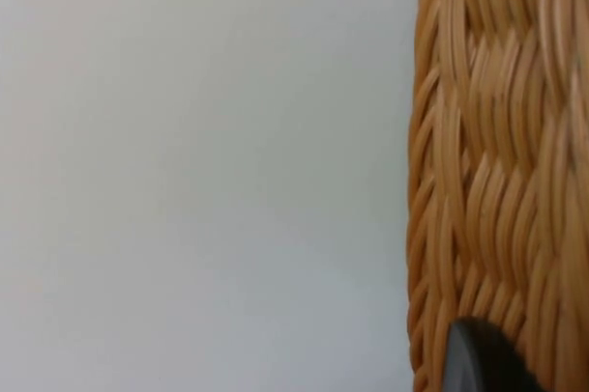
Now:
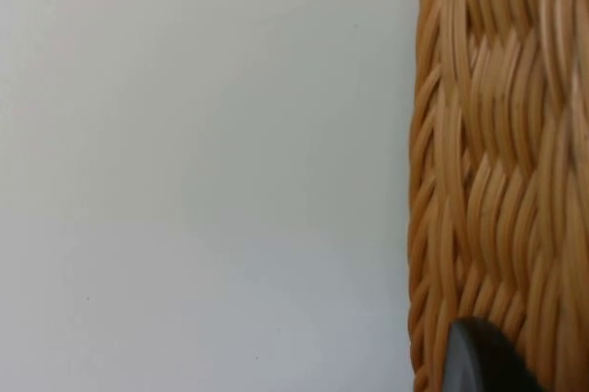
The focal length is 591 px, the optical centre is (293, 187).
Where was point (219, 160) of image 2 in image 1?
[92, 186]
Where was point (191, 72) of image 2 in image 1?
[53, 100]
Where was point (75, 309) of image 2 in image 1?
out of view
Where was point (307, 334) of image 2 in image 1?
[203, 351]
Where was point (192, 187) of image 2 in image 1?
[66, 215]
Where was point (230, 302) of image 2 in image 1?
[118, 326]
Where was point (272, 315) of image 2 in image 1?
[164, 335]
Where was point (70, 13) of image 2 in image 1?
out of view
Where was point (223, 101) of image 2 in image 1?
[91, 126]
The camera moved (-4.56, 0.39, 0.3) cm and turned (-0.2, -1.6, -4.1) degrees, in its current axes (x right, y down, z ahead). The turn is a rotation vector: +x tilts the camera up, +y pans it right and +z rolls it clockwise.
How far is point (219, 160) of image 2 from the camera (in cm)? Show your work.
In image 1: (92, 186)
Lens distortion: small
Without the rotation = (92, 186) rotated by (0.2, 1.6, 4.1) degrees = (111, 170)
Disparity in x = 111 - 219 = -108 px
Pixels from centre = 111 - 293 = -182 px
Depth = (focal length · move right - pixels from centre · move ahead) / disparity = (591 · (-4.56) - (-182) · 0.3) / (-108) = (-2694.96 - (-54.6)) / (-108) = -2640.36 / (-108) = 24.4 cm
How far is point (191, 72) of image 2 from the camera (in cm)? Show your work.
In image 1: (53, 100)
Lens distortion: small
Without the rotation = (53, 100) rotated by (0.2, 1.6, 4.1) degrees = (79, 83)
Disparity in x = 79 - 191 = -112 px
Pixels from centre = 79 - 293 = -214 px
Depth = (focal length · move right - pixels from centre · move ahead) / disparity = (591 · (-4.56) - (-214) · 0.3) / (-112) = (-2694.96 - (-64.2)) / (-112) = -2630.76 / (-112) = 23.5 cm
